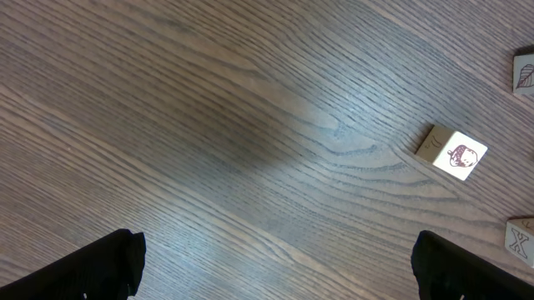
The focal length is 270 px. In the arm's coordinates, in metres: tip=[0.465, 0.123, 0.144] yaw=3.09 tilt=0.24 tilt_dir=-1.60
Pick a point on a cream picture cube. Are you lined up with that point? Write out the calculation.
Cream picture cube: pixel (520, 76)
Spot straight below the gripper: (268, 153)
Offset right in the image ≈ 0.199 m
Offset up in the image ≈ 0.069 m
Image right, in the arm's axes = (cos(yaw), sin(yaw)) = (cos(3.09), sin(3.09)) = (-0.999, 0.052)
Image up, in the arm's axes = (-sin(yaw), cos(yaw)) = (-0.052, -0.999)
Move = offset right · image right + offset up · image up = 0.199 · (-0.999, 0.052) + 0.069 · (-0.052, -0.999) = (-0.202, -0.059) m
Target = tip + move = (0.465, 0.123) + (-0.202, -0.059) = (0.263, 0.064) m
Distance to move = √((-0.202)² + (-0.059)²) = 0.210 m
Lined up (within 0.02 m)? 0.210 ≥ 0.02, so no
